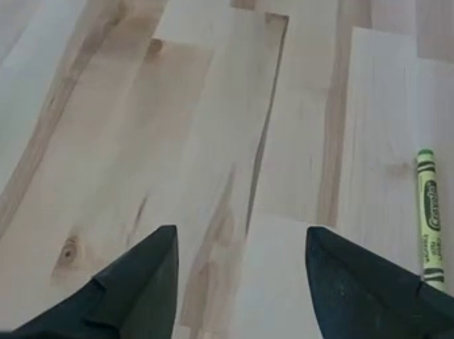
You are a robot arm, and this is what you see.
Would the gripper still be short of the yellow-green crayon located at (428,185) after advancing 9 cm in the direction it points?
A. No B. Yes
B
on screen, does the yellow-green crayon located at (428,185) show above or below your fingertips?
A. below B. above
B
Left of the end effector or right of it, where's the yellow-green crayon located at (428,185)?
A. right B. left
A
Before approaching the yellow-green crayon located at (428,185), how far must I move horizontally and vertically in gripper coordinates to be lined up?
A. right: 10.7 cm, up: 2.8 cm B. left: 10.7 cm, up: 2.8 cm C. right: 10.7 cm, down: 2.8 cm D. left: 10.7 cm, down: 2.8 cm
C
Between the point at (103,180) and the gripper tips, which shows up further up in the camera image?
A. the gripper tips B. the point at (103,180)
B
